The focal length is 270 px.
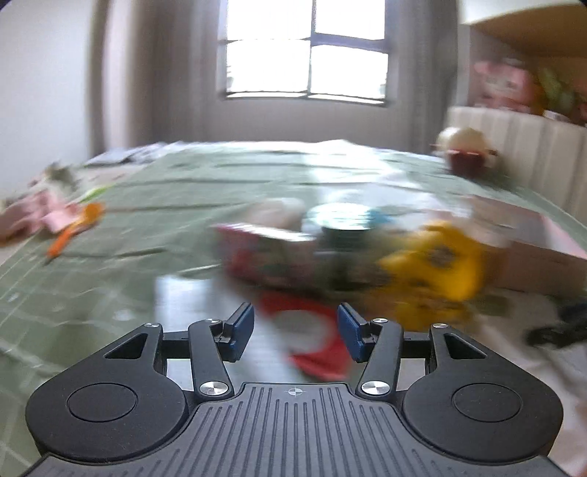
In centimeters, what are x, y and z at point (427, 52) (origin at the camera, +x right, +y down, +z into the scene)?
(106.7, -151.8, 162.8)

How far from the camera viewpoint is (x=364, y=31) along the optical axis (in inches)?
68.94

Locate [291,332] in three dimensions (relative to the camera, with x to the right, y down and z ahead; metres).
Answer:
(-0.003, 0.076, 0.220)

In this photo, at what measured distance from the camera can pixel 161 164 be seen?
2.638ft

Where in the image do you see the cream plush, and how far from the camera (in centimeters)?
(466, 150), 88.2 centimeters

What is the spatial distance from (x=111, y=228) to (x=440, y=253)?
1.517ft

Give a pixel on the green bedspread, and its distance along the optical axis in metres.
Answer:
(183, 184), 0.603 metres

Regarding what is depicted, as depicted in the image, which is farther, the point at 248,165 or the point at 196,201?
the point at 248,165

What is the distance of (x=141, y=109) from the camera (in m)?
1.667

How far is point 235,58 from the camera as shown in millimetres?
1845

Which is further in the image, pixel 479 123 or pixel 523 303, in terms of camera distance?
pixel 479 123

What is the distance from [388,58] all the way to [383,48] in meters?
0.105

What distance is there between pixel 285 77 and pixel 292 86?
0.097 metres

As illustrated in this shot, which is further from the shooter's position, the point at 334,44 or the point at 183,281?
the point at 334,44

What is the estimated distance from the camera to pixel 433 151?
77.41 inches

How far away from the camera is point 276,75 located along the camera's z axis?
75.98 inches

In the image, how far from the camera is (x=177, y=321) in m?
0.223

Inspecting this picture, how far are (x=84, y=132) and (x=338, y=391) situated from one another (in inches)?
69.63

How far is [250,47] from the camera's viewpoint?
181.1cm
